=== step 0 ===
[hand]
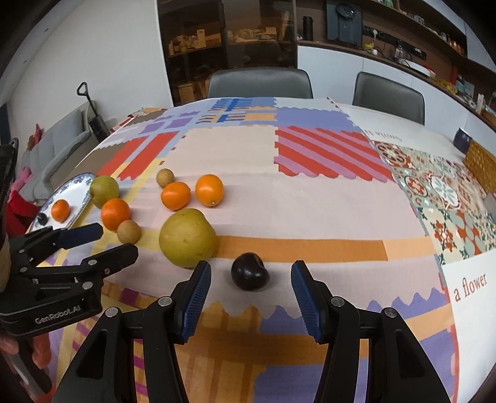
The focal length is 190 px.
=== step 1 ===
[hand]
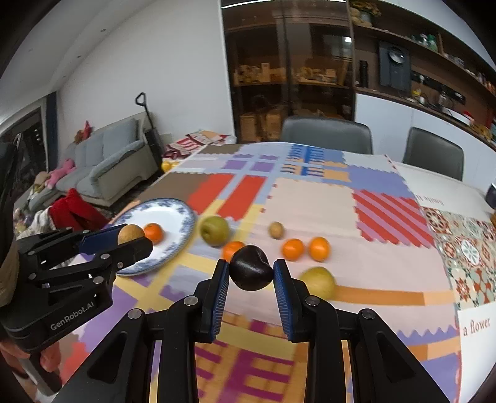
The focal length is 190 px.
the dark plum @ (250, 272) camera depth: 11.2 cm
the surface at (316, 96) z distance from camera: 115.6 cm
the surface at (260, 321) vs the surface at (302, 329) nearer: the surface at (302, 329)
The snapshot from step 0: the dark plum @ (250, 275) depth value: 13.1 cm
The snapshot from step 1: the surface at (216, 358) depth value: 16.9 cm
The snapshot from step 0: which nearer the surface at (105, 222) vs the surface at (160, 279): the surface at (160, 279)
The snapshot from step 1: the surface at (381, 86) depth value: 94.2 cm
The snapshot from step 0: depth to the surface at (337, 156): 27.1 cm
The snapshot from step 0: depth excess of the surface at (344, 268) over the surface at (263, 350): 3.8 cm
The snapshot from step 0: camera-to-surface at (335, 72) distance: 77.6 cm
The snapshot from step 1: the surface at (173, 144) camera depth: 147.4 cm
